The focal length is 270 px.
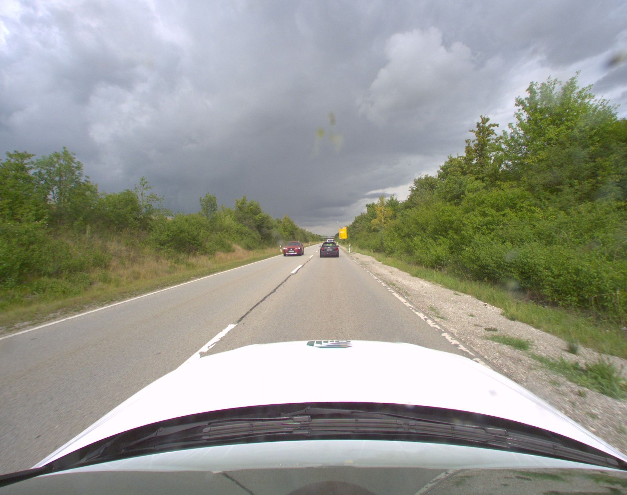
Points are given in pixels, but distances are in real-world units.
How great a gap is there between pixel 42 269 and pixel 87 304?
435 centimetres

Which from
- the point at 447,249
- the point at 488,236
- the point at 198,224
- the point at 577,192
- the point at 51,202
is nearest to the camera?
the point at 577,192

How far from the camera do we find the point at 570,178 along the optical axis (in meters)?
8.86

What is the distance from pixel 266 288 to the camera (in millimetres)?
8772

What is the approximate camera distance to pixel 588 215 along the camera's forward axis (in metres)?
6.51

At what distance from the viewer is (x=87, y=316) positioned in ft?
19.5

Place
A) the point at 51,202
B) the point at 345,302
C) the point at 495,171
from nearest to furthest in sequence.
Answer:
the point at 345,302
the point at 51,202
the point at 495,171

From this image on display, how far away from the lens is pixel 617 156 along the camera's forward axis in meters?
7.46

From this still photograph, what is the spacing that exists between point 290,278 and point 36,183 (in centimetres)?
1293

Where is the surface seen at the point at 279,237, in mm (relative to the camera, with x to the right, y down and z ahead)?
(-6562, -1974, 53655)

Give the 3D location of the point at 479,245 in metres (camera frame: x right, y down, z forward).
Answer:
(5.96, -0.07, 9.42)

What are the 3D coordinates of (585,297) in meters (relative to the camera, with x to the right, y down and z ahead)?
(5.96, 1.08, 5.69)

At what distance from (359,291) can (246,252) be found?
2398 centimetres

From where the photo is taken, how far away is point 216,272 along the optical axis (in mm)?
13901

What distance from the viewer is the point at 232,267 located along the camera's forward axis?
635 inches

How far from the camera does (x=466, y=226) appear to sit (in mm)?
10399

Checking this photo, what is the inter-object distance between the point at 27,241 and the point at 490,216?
54.0 ft

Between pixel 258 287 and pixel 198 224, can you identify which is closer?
pixel 258 287

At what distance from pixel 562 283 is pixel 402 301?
12.4ft

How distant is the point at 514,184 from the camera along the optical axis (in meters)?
11.4

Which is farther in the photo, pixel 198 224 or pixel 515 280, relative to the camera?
pixel 198 224

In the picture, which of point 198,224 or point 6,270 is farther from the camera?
point 198,224

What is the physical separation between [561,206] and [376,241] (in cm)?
2241
